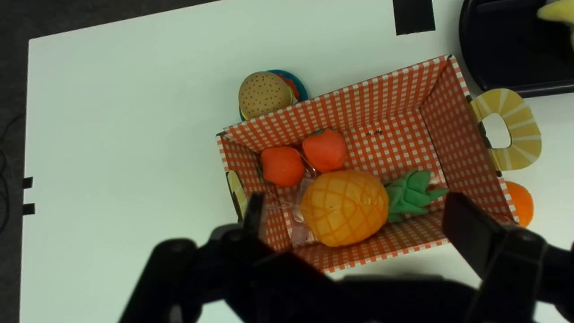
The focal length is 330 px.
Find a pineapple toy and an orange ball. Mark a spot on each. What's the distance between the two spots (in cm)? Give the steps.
Pineapple toy: at (347, 203), depth: about 35.1 cm
Orange ball: at (521, 196), depth: about 36.8 cm
Gap in the image plane: about 19.7 cm
Depth gap = 36.8 - 35.1 = 1.7 cm
Distance = sqrt(gap in the image plane^2 + depth gap^2) = sqrt(19.7^2 + 1.7^2) = 19.8 cm
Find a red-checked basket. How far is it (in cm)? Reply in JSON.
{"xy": [403, 117], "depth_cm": 42.5}
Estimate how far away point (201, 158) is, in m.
0.478
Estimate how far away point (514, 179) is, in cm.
39.8
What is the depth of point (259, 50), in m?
0.479
